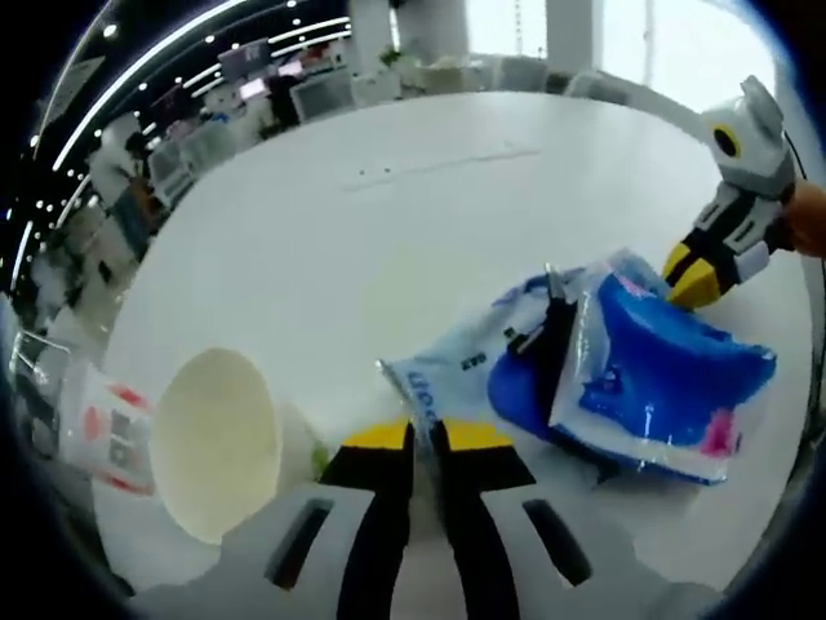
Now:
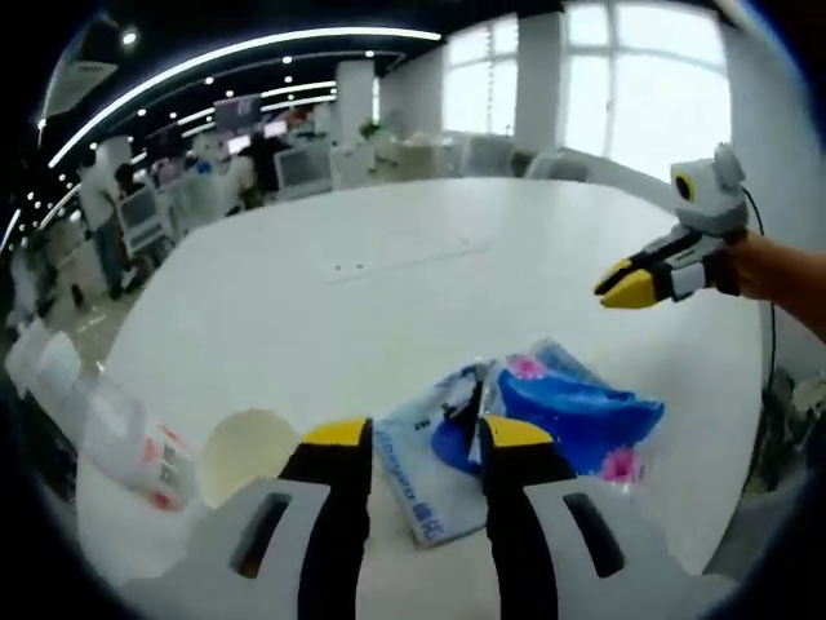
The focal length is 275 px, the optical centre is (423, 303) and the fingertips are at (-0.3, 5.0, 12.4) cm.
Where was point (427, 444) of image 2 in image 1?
[481, 391]
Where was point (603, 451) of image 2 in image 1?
[706, 409]
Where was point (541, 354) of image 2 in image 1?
[623, 270]
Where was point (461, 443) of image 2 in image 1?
[531, 389]
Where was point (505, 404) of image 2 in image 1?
[607, 329]
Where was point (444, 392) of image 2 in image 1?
[505, 312]
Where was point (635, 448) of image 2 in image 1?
[736, 411]
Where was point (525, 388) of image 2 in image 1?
[635, 308]
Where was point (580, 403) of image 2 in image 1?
[694, 339]
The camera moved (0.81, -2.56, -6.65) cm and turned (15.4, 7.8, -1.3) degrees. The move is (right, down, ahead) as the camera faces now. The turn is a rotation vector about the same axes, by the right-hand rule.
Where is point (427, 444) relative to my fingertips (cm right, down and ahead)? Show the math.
In image 1: (481, 391)
Lens distortion: too large to triangulate
Depth ≈ 18.7 cm
Right of the camera ≈ 0.3 cm
Down from the camera ≈ 10.7 cm
From the fingertips = (right, down, depth) - fingertips = (0.3, 10.7, 18.7) - (-0.3, 5.0, 12.4) = (0.6, 5.7, 6.3) cm
Would closing now pinch that exact spot? no
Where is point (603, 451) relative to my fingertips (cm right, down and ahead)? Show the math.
In image 1: (706, 409)
Lens distortion: too large to triangulate
Depth ≈ 13.8 cm
Right of the camera ≈ 12.4 cm
Down from the camera ≈ 10.2 cm
From the fingertips = (right, down, depth) - fingertips = (12.4, 10.2, 13.8) - (-0.3, 5.0, 12.4) = (12.7, 5.2, 1.4) cm
Would closing now pinch that exact spot? no
